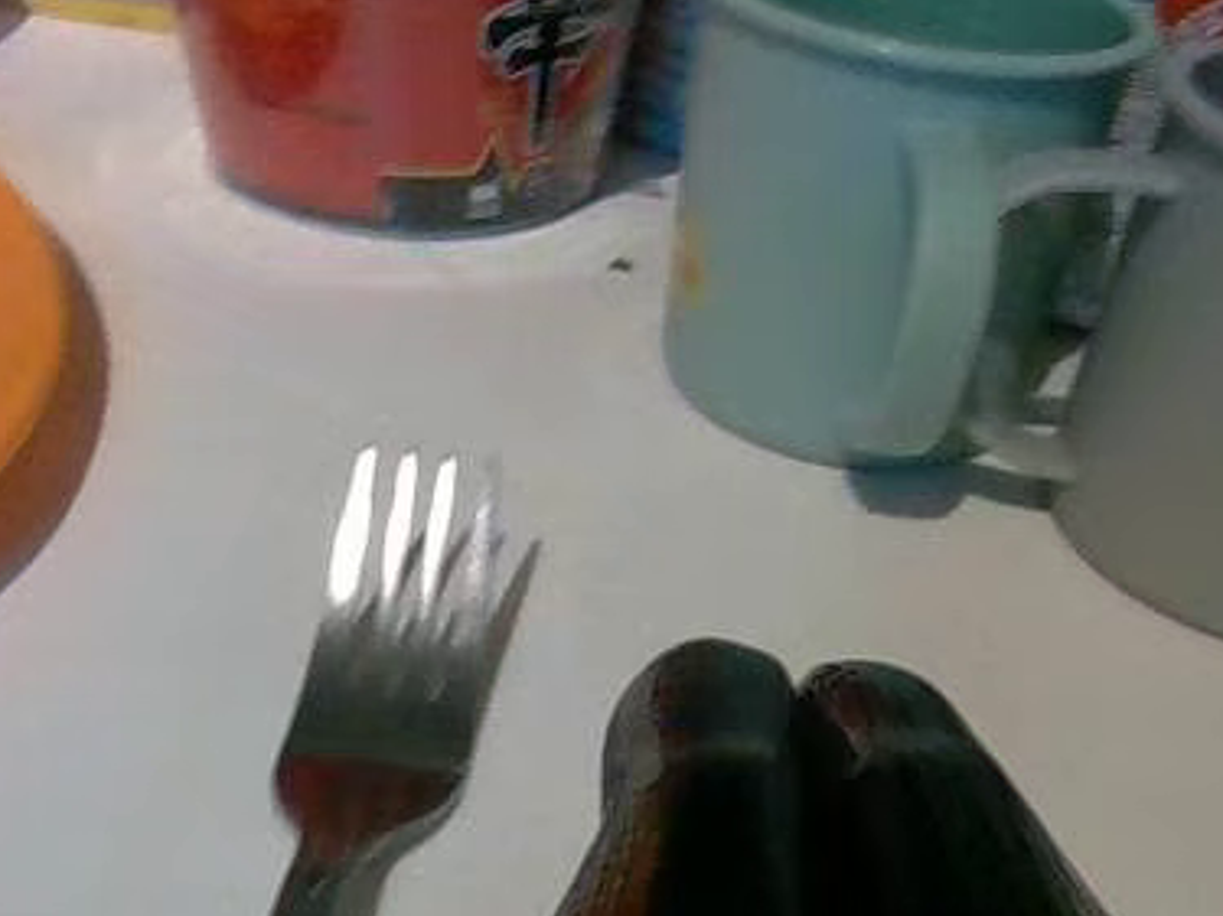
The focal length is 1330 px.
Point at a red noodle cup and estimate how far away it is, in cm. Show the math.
Location: (415, 11)
Opposite edges: (181, 35), (631, 35)
Size in the image = 631 - 181 = 450 px
Physical size ≈ 10.4 cm
Depth = focal length × physical size / size in the image = 1330 × 10.4 / 450 = 30.7 cm
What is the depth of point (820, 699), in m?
0.096
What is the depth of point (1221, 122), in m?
0.200
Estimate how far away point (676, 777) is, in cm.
8.1
